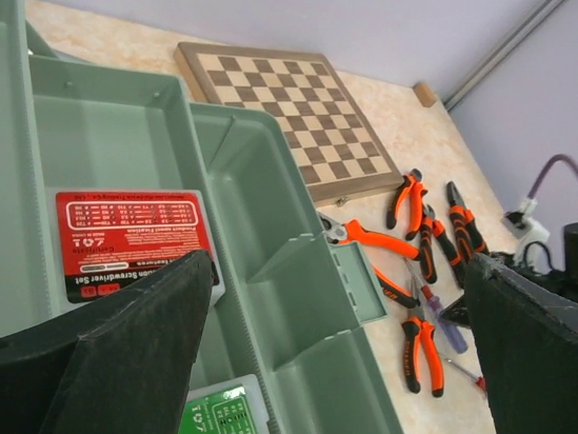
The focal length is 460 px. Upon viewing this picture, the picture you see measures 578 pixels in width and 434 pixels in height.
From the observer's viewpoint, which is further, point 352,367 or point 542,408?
point 352,367

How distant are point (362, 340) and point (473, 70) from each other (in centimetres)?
79.7

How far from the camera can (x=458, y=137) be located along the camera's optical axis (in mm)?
973

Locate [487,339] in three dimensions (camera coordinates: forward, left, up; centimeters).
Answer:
(12.2, -5.5, -3.4)

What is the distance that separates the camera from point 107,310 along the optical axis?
0.098 m

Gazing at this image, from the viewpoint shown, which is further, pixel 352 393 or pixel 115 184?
pixel 352 393

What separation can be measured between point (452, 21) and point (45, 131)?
0.757 meters

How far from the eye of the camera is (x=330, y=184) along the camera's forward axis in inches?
25.41

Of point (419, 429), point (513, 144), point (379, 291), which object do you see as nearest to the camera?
point (379, 291)

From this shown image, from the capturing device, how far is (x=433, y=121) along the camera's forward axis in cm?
95.4

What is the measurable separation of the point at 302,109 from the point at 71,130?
0.398 m

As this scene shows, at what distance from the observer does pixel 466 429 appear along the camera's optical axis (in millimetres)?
558

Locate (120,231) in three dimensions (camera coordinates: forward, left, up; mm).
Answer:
(301, 106, -9)

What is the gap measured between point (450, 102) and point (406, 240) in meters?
0.509

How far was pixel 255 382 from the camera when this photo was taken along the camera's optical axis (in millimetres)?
290

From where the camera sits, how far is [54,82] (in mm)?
369

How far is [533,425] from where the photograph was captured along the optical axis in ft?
0.309

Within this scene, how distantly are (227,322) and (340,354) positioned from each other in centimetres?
15.4

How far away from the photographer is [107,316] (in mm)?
94

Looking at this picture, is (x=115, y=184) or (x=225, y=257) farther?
(x=115, y=184)

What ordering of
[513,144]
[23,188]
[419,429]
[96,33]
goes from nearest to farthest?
[23,188] < [419,429] < [96,33] < [513,144]

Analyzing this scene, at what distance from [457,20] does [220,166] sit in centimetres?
58.1

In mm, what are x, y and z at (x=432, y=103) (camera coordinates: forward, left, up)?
(976, -318, 251)
